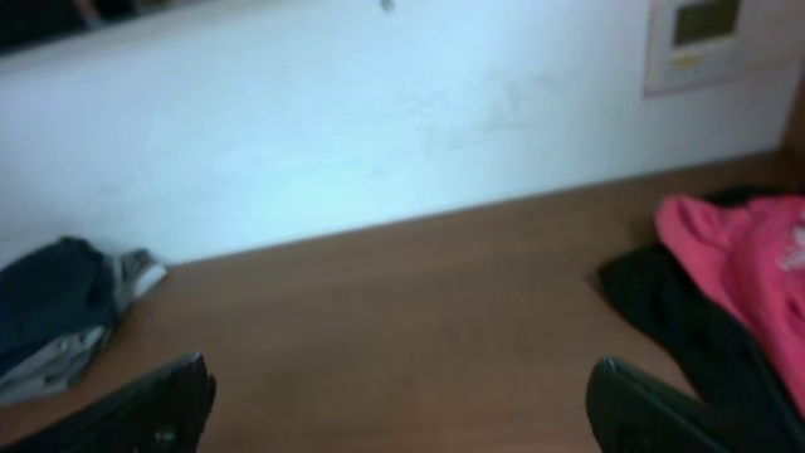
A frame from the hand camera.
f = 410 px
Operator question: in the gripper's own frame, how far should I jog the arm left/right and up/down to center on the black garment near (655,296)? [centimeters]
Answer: 27.1cm to the right and 17.7cm down
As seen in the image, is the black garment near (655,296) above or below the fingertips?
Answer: above
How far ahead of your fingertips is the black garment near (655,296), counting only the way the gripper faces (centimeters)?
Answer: 29.1cm
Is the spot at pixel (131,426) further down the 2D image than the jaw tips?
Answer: yes
